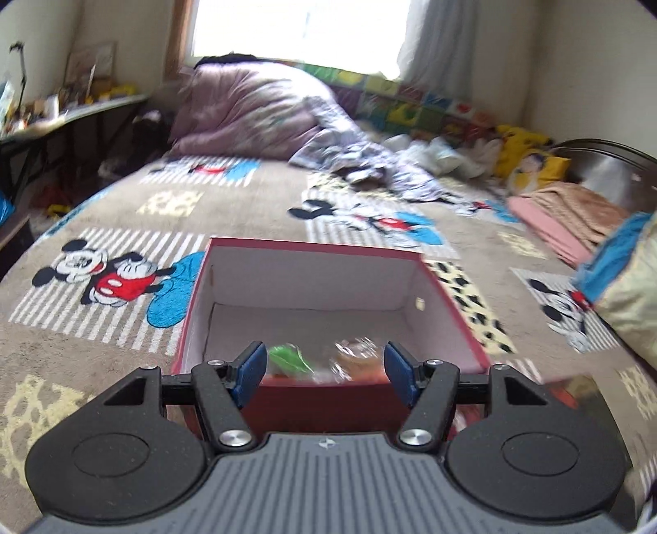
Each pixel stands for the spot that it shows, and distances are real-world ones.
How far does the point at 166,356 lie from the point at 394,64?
5.774ft

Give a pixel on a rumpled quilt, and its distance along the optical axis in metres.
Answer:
(255, 111), 1.027 metres

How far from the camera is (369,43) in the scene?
4.383ft

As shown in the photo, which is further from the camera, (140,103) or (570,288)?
(140,103)

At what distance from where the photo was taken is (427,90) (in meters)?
1.448

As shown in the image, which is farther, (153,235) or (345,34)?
(345,34)

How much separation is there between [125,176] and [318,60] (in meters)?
1.182

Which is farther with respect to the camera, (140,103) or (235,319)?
(140,103)

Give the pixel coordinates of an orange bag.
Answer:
(357, 357)

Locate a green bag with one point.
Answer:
(288, 360)

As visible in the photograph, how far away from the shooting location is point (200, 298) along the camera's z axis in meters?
0.308

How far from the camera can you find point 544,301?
1.884 feet

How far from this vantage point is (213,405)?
0.073 metres

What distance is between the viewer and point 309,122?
3.626 ft

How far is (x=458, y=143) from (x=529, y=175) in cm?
53.6

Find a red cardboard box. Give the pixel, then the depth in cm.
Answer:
(312,247), 38.2 cm

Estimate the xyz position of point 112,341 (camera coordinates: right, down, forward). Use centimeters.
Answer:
(-27.1, 8.6, 31.6)

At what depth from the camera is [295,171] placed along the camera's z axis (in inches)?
38.38

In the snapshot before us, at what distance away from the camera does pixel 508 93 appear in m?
1.485

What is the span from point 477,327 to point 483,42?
6.068 ft

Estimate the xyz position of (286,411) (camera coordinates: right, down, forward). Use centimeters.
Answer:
(-3.0, 10.7, 22.1)
